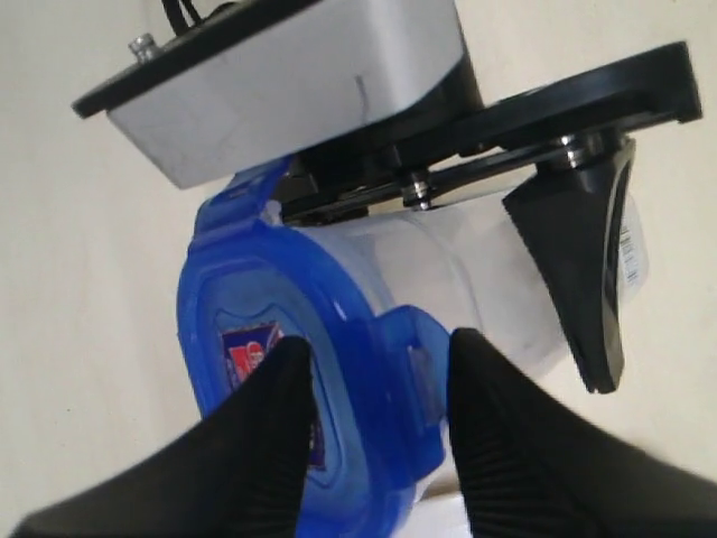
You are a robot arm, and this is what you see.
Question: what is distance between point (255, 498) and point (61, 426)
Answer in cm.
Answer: ~23.5 cm

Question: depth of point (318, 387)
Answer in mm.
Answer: ~110 mm

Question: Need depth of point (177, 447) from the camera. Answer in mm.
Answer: ~73 mm

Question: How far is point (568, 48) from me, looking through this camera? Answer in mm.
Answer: ~242 mm

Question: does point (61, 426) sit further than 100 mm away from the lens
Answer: yes

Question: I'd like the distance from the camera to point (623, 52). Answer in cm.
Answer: ~24.2 cm

